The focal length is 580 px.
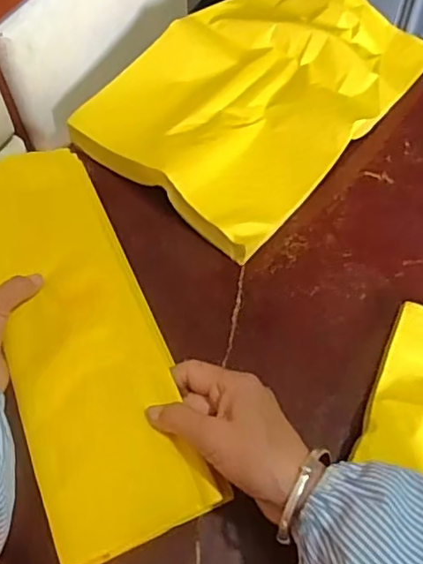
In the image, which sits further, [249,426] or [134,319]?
[134,319]

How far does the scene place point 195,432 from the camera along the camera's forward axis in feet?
1.302

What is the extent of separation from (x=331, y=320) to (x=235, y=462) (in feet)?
0.654

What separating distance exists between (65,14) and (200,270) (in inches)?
12.79

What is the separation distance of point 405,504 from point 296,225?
30.0 cm

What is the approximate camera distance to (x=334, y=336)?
527 mm

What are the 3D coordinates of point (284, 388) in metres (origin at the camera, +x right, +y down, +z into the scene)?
(0.061, 0.090, 0.510)

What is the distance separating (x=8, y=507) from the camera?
0.388 m

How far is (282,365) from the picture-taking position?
20.40 inches

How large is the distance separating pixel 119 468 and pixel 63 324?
0.122m

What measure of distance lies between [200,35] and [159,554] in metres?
0.547

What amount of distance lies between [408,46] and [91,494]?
22.38 inches

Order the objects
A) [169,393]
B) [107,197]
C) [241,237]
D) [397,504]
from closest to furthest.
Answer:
[397,504] → [169,393] → [241,237] → [107,197]

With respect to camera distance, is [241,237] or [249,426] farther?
[241,237]

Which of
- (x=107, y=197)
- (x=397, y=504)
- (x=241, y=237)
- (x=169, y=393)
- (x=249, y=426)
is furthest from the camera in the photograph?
(x=107, y=197)

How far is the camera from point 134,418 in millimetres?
434

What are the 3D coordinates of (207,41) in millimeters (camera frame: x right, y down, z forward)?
(-5, -287, 668)

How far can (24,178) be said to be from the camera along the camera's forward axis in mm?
517

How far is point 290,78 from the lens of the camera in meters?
0.636

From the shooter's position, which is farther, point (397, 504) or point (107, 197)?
point (107, 197)

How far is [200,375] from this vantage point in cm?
43.8

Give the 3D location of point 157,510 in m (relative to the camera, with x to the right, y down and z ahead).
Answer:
(-0.038, 0.156, 0.412)

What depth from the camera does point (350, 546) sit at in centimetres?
34.4
